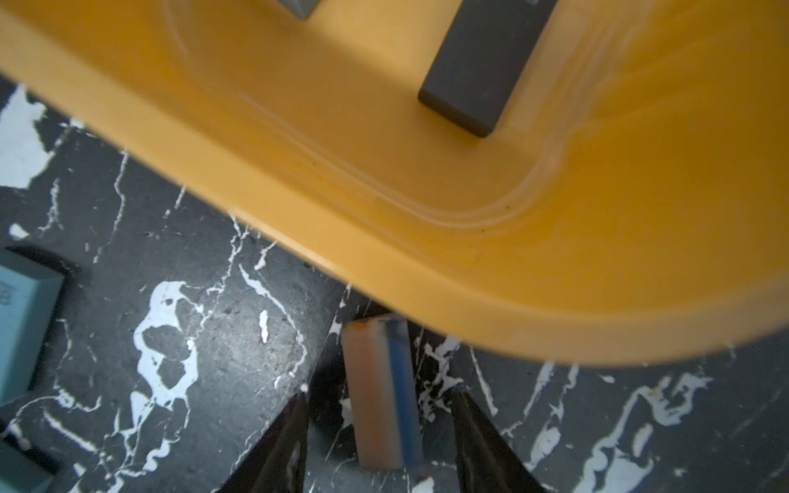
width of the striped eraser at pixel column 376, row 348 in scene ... 21 mm
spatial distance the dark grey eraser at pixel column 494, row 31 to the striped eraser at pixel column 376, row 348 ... 93 mm
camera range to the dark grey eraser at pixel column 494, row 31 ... 80 mm
